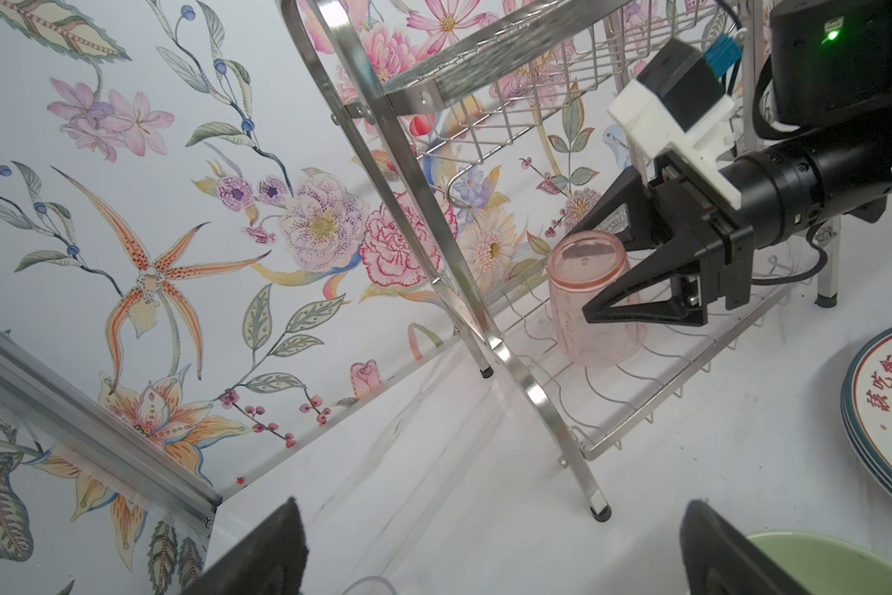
Lateral avoidance of the dish rack at (523, 42): which direction should the gripper move? Answer: Left
Quick question: up or down in the image to get the gripper away from the dish rack at (523, 42)? Answer: Down
